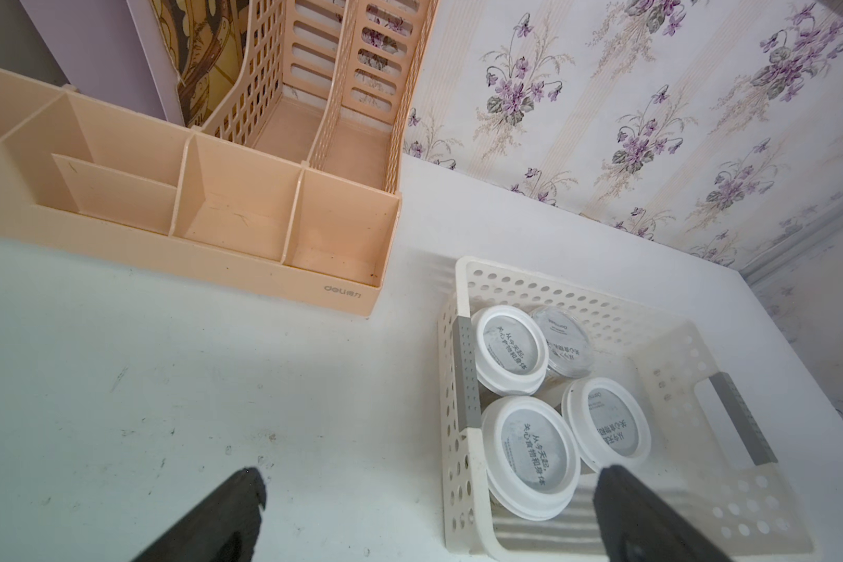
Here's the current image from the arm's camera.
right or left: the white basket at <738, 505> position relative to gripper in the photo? right
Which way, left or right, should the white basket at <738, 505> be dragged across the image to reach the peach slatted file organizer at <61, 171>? left
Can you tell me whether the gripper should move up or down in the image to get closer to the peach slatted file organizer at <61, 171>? up
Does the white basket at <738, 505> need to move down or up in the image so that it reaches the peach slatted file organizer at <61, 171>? up
